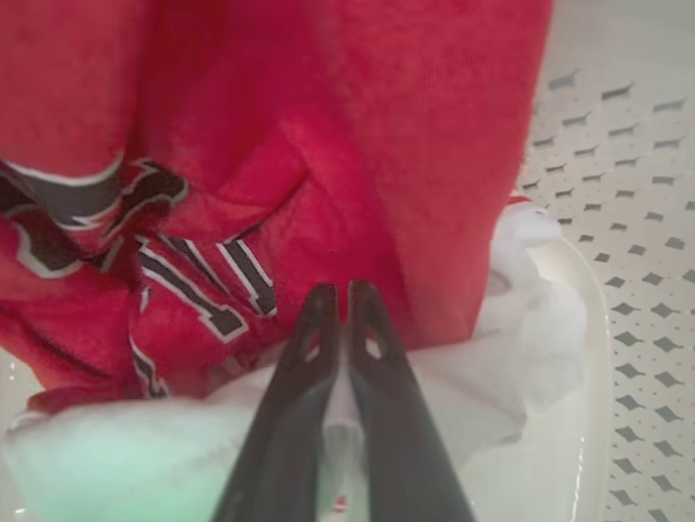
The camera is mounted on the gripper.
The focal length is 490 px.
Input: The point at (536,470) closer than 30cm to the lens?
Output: yes
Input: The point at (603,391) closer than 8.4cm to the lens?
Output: no
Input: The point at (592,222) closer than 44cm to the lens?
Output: yes
